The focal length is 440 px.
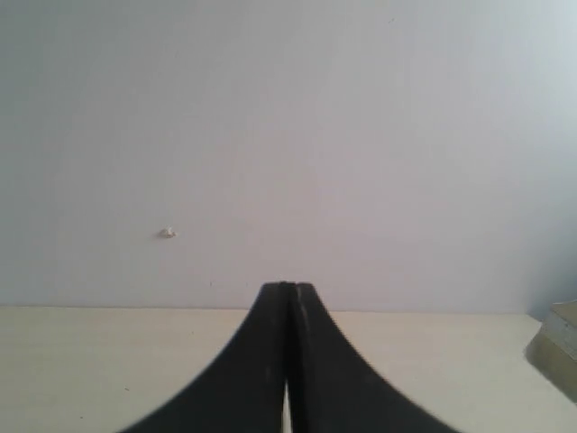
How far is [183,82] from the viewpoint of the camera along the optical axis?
0.609 meters

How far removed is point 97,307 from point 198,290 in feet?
0.491

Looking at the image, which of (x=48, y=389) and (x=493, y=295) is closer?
(x=48, y=389)

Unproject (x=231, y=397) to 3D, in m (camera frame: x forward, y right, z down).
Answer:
(0.067, -0.008, 0.030)

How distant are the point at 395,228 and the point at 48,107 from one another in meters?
0.544

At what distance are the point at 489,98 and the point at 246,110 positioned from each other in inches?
15.11

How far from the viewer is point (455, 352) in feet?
2.220

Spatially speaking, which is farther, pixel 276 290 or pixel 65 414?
pixel 65 414

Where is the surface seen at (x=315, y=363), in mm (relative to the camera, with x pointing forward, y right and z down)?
(78, 5, 29)

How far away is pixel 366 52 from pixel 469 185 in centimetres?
28.4

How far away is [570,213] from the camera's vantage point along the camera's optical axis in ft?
2.635

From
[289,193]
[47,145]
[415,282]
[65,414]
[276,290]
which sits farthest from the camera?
[415,282]

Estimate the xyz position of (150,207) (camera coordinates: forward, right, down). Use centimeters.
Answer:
(65.1, -20.0, 1.7)

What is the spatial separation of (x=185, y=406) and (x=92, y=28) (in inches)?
23.89

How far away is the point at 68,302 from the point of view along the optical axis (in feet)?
2.190

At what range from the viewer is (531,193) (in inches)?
30.45

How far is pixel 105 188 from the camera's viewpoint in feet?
2.070

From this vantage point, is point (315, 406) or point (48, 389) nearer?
point (315, 406)

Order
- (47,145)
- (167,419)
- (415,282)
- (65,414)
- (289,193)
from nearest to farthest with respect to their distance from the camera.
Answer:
(167,419) → (65,414) → (47,145) → (289,193) → (415,282)

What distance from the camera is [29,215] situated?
62.1 cm

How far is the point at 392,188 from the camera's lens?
28.18 inches

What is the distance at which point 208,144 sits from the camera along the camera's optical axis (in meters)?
0.640

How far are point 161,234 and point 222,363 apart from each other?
2.020 feet
